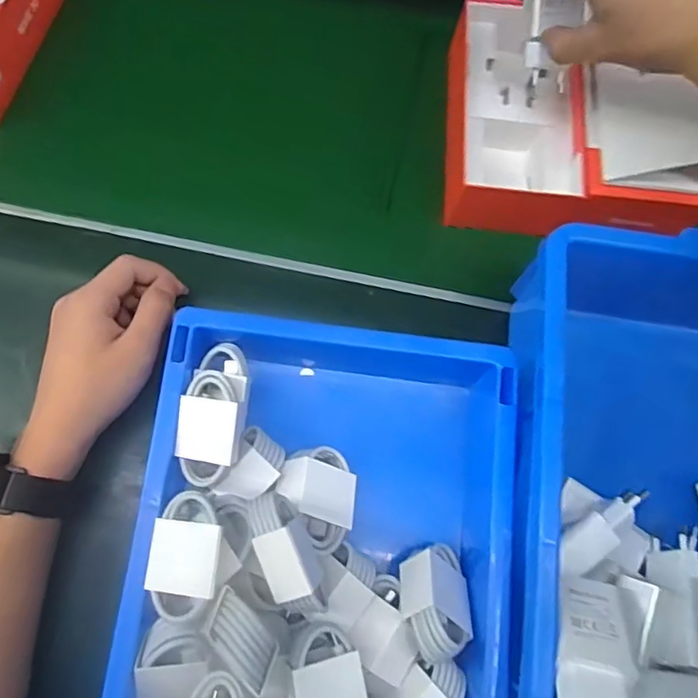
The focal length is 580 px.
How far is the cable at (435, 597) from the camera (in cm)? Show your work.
Edge pixels: (416, 551), (456, 657)
Actual size: about 6.5 cm
Size in the image = sqrt((456 - 416)^2 + (657 - 551)^2) = 113 px
Depth = focal length * actual size / size in the image = 580 * 6.5 / 113 = 33.4 cm
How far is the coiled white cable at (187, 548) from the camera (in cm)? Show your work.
Edge pixels: (189, 490), (177, 621)
Actual size: about 7.0 cm
Size in the image = sqrt((189 - 177)^2 + (621 - 490)^2) = 132 px
Depth = focal length * actual size / size in the image = 580 * 7.0 / 132 = 30.8 cm
